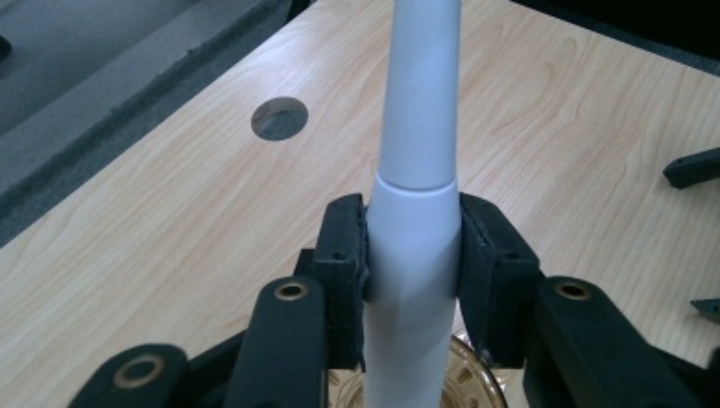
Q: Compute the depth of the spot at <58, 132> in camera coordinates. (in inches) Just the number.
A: 45.6
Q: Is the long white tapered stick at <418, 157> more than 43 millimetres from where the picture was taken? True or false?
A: True.
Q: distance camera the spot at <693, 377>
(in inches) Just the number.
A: 2.3
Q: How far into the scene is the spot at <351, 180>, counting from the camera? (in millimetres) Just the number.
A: 308
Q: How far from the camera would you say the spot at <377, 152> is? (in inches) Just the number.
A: 12.6
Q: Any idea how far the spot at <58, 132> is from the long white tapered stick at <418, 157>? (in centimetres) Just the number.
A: 140.5
